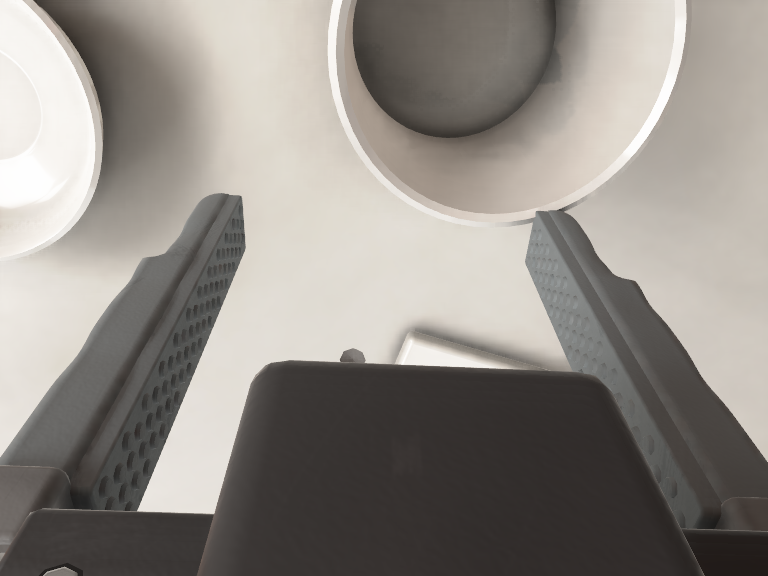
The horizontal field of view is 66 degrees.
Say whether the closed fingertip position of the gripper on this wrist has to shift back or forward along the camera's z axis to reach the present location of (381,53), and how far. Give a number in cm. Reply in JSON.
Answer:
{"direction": "forward", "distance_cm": 6.0}

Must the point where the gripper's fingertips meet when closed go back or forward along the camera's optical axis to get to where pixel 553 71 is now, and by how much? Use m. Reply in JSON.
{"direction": "forward", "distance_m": 0.058}

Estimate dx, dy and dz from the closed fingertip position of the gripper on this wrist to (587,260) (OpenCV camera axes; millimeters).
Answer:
(47, 10, -29)

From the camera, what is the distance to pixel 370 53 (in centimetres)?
22.8

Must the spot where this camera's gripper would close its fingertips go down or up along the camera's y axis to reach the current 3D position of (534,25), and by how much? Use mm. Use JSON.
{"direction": "up", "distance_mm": 84}

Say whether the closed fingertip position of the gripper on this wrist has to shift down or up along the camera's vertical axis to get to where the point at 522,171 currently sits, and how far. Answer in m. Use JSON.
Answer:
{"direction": "up", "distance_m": 0.021}

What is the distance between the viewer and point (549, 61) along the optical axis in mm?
232

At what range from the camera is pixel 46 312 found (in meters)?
0.277

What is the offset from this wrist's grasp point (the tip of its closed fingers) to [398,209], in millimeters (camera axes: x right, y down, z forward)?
(5, -18, 95)

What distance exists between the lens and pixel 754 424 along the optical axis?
327 mm

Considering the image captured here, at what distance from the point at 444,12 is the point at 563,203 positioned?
0.103 meters

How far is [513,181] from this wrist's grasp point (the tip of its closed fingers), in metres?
0.047

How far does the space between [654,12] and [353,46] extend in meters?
0.112

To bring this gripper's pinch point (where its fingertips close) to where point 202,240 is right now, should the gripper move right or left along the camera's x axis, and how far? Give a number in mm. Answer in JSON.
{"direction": "left", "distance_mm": 43}

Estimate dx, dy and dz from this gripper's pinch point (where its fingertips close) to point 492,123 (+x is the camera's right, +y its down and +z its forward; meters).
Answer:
(0.043, -0.051, 0.074)

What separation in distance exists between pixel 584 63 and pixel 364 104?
7.6 cm

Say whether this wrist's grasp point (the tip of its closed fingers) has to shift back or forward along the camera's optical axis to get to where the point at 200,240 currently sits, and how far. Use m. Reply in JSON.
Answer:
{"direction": "back", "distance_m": 0.031}

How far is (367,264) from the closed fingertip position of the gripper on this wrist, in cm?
10.7

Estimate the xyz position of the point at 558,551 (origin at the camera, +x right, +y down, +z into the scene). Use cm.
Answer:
(1.1, 1.6, 3.6)

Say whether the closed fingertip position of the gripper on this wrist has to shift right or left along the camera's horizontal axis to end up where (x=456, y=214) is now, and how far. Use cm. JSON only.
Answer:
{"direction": "right", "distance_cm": 1.9}
